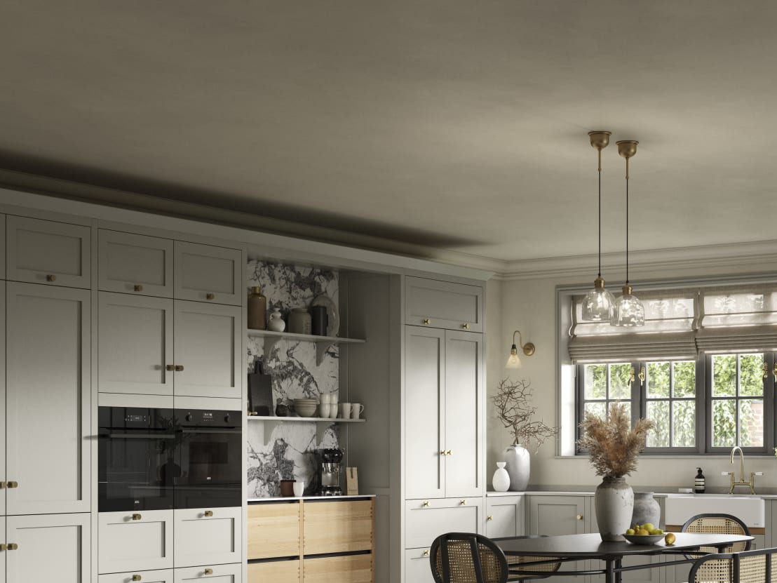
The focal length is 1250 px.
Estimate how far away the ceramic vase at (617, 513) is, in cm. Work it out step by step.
Endpoints: (614, 478), (614, 541)
Physical span: about 31.5 cm
Apparent span = 541 - 478 = 63 px
Depth = focal length * physical span / apparent span = 1250 * 31.5 / 63 = 625.0 cm
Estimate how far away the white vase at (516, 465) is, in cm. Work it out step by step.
Endpoints: (515, 445), (523, 491)
Physical span: about 36.3 cm
Apparent span = sqrt((523 - 515)^2 + (491 - 445)^2) = 47 px
Depth = focal length * physical span / apparent span = 1250 * 36.3 / 47 = 965.4 cm
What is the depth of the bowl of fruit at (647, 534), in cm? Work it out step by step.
Endpoints: (624, 535), (675, 535)
Physical span: about 25.3 cm
Apparent span = 675 - 624 = 51 px
Depth = focal length * physical span / apparent span = 1250 * 25.3 / 51 = 620.1 cm
